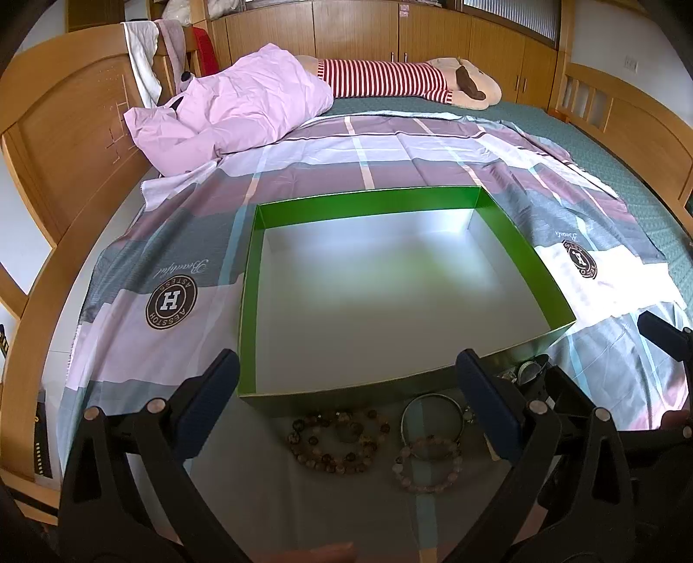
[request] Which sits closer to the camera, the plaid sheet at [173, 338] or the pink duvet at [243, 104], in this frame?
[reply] the plaid sheet
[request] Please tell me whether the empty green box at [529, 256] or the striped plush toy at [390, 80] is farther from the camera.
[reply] the striped plush toy
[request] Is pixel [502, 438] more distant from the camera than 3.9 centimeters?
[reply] yes
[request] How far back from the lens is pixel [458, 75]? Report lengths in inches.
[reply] 30.1 inches
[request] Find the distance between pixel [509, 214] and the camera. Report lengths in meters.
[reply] 0.366 meters
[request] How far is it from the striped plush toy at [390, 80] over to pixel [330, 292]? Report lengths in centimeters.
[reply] 94.6 centimeters
